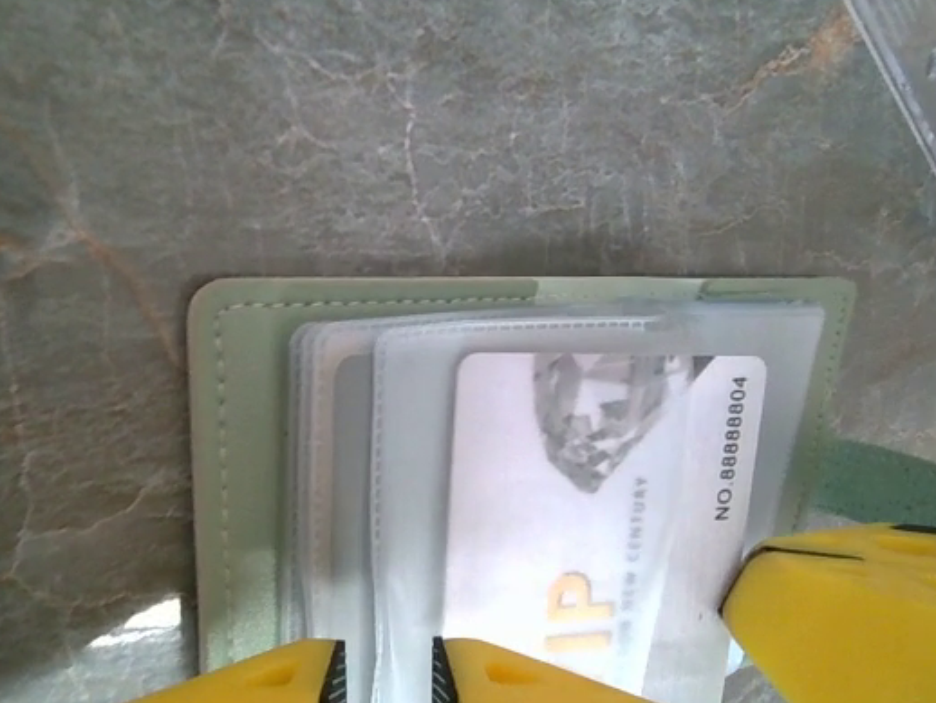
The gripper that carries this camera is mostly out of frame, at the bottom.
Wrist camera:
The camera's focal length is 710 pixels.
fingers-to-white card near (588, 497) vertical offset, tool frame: 0.006 meters up.
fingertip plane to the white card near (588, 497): 0.033 meters.
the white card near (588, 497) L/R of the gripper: Right.
